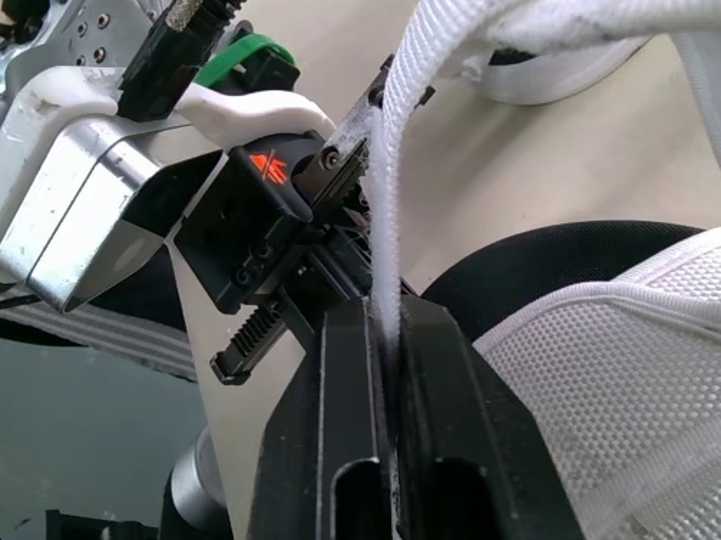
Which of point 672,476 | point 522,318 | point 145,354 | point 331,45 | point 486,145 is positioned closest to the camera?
point 672,476

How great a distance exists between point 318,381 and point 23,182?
0.251 ft

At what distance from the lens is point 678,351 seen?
115 millimetres

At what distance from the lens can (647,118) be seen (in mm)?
176

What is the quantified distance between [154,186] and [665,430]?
4.52 inches

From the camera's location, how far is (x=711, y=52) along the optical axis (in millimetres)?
73

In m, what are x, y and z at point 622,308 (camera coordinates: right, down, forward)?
(0.059, 0.009, 0.126)

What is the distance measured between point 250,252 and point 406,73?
89 mm

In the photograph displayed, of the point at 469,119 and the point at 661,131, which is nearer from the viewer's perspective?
the point at 661,131

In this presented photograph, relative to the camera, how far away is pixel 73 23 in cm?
19.7

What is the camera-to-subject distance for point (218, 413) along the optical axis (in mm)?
256

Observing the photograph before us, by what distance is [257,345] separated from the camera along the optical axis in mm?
191

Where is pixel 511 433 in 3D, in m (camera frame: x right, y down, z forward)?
(0.018, 0.019, 0.066)

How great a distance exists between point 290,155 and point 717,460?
128mm

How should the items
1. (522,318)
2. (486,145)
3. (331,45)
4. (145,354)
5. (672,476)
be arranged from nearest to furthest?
1. (672,476)
2. (522,318)
3. (486,145)
4. (331,45)
5. (145,354)

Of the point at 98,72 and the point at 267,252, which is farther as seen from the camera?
the point at 267,252

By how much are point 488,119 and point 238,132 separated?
4.13 inches

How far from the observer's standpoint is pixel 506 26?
6.5cm

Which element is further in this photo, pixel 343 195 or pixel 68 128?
pixel 343 195

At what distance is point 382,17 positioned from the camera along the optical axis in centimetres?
27.8

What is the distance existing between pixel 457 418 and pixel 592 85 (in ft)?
0.536

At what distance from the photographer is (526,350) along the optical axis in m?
0.137

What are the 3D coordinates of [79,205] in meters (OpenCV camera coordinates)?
(-0.056, -0.013, 0.108)
